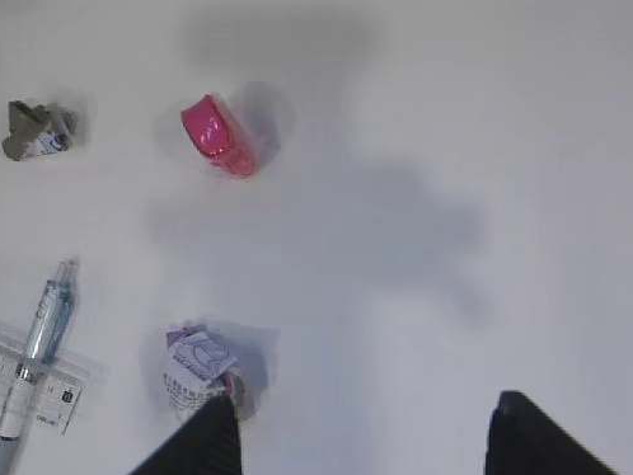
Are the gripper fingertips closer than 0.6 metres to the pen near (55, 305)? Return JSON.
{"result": true}
